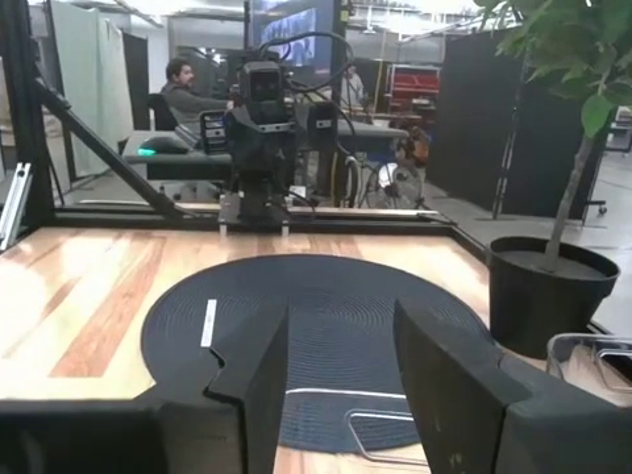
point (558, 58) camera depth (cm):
39.2
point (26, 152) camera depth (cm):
66.0
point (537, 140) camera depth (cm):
380.3
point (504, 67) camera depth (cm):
380.7
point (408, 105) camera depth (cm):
501.1
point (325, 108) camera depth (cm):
58.2
